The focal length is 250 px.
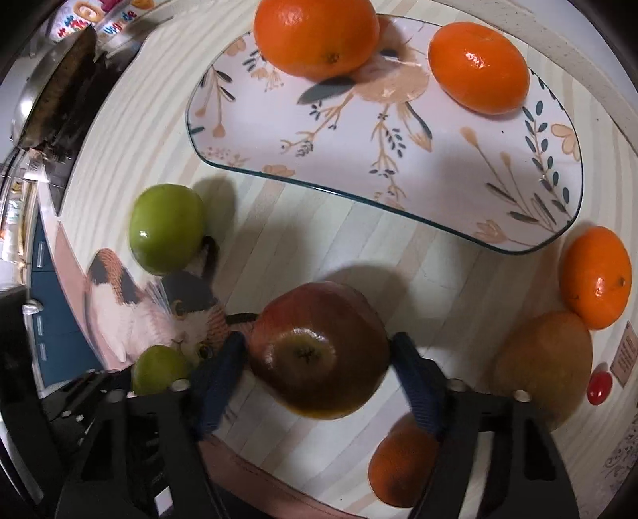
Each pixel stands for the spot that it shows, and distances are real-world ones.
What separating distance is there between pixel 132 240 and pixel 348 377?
146 millimetres

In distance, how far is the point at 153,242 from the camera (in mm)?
120

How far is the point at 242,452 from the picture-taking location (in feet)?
0.525

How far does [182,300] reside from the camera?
170mm

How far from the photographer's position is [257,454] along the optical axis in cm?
15.7

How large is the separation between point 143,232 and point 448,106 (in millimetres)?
203

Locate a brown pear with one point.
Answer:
(546, 363)

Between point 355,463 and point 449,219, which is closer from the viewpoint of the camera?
point 449,219

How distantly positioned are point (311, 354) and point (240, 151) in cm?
12.4

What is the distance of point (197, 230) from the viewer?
14.0 centimetres

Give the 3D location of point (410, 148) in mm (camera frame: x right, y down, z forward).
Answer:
(53, -70, 121)

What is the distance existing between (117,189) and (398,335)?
1.002ft

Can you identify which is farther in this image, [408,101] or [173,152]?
[173,152]

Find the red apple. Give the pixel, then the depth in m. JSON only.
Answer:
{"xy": [319, 351], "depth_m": 0.089}

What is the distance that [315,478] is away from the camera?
0.145 meters

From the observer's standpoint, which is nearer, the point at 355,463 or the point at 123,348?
the point at 355,463

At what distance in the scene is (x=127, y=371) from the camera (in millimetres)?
138

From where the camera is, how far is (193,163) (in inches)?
6.62

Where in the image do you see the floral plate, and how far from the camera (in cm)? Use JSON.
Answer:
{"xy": [419, 168], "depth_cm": 12.0}

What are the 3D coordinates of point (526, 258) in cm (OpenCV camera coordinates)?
(12.9, -0.8, 11.1)
